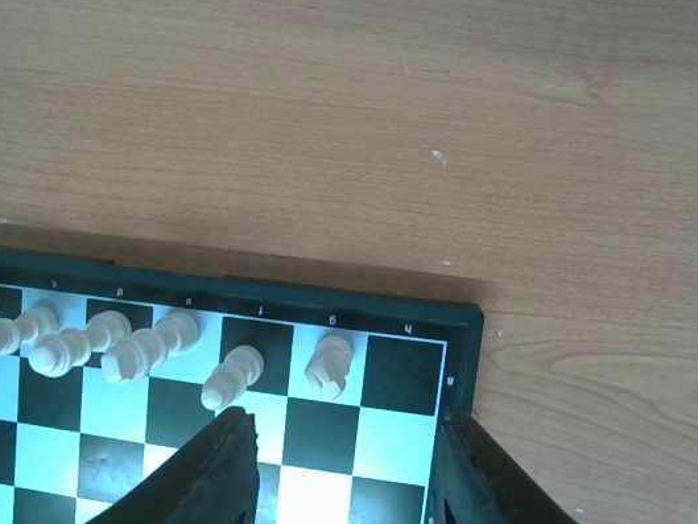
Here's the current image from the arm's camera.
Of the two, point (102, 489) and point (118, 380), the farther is point (102, 489).
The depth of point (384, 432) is 22 centimetres.
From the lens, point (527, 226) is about 22 centimetres away.
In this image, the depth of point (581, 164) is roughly 22 centimetres.
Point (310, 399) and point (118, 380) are 8 centimetres apart.
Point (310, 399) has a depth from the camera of 22 centimetres.
